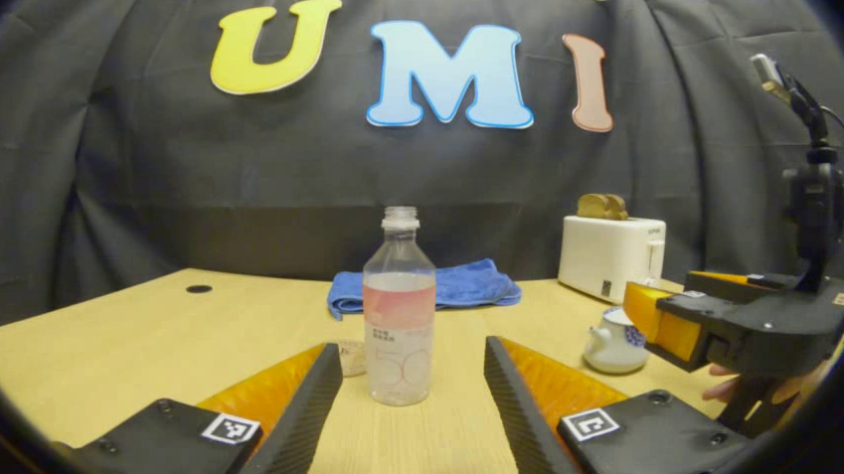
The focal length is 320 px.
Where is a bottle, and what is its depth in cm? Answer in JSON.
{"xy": [397, 269], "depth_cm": 25.7}
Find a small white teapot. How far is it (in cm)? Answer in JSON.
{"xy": [617, 342], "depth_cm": 26.0}
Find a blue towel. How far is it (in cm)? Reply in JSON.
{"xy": [471, 284], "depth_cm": 60.8}
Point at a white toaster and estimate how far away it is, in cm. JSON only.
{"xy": [613, 249], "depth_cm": 50.4}
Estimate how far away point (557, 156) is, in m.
0.720
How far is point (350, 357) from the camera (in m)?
0.362
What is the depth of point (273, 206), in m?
0.695
